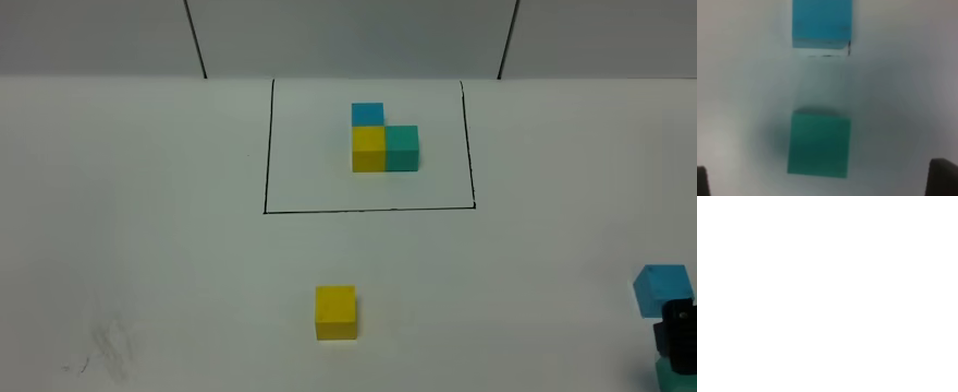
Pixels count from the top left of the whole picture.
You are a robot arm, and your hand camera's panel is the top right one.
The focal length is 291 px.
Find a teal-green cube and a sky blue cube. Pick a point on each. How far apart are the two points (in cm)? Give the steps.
Teal-green cube: pixel (819, 145), depth ≈ 19.5 cm
Sky blue cube: pixel (822, 16), depth ≈ 19.6 cm
Difference in the image plane ≈ 8.6 cm
Depth difference = 19.6 - 19.5 = 0.1 cm
Distance = sqrt(difference in the image plane^2 + depth difference^2) = sqrt(8.6^2 + 0.1^2) = 8.6 cm
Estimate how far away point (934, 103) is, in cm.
23.5
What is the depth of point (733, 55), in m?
0.23
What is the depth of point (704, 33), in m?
0.23
